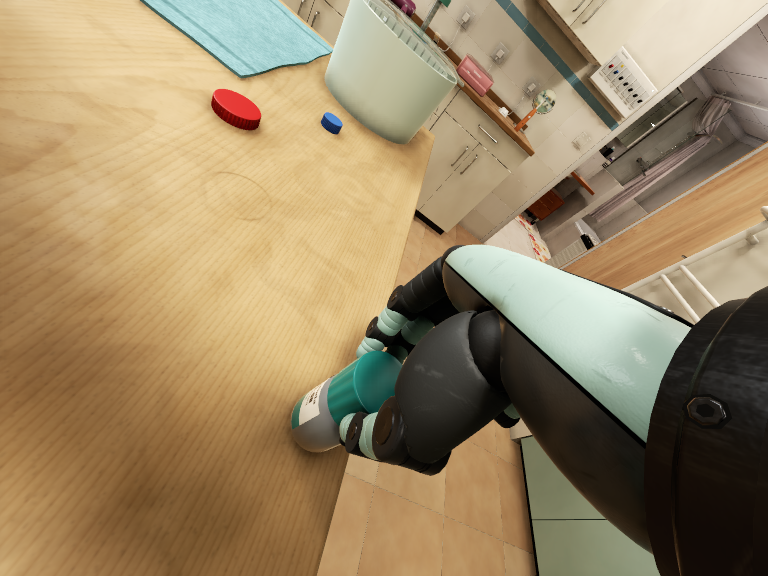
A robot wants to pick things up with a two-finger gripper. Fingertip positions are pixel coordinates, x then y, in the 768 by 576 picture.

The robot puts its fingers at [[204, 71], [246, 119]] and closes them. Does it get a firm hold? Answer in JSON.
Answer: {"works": false, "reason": "finger_hits_object"}

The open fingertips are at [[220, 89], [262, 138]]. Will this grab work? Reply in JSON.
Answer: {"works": true}

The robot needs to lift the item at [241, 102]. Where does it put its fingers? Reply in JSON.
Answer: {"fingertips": [[201, 96], [267, 128]]}

